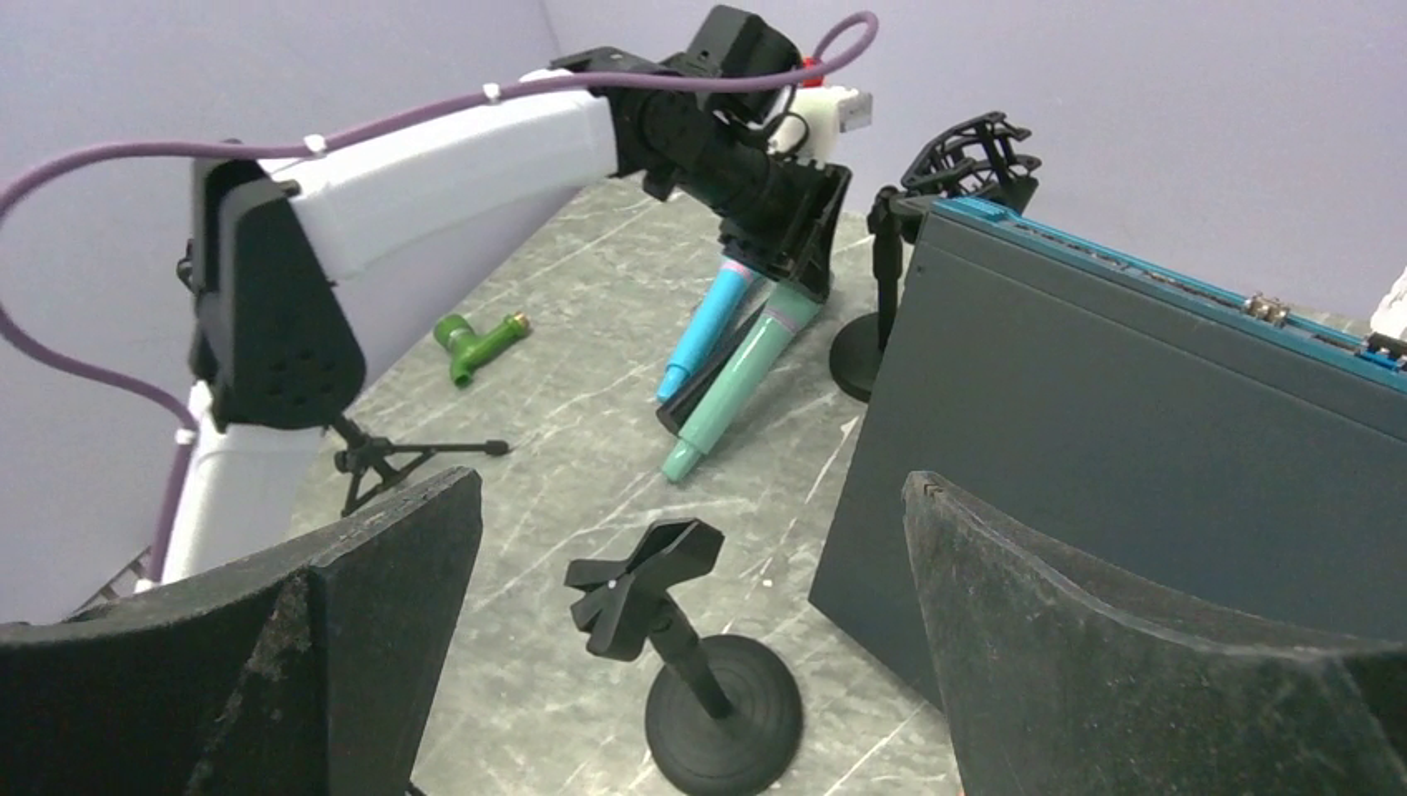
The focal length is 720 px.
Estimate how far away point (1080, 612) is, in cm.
7.6
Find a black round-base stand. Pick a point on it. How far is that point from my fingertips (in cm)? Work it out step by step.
Where the fingertips would meet: at (688, 485), depth ~ 14.9 cm
Black round-base stand: at (725, 755), depth ~ 47.4 cm
Ahead = object depth - fingertip depth = 47.4 - 14.9 = 32.5 cm
Right of the fingertips ~ 1.2 cm
Down from the fingertips ~ 22.0 cm
Total distance = sqrt(ahead**2 + right**2 + down**2) = sqrt(32.5**2 + 1.2**2 + 22.0**2) = 39.3 cm
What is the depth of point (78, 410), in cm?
62.2
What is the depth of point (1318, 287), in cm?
61.5
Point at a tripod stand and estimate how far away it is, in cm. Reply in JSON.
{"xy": [944, 174], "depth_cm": 46.1}
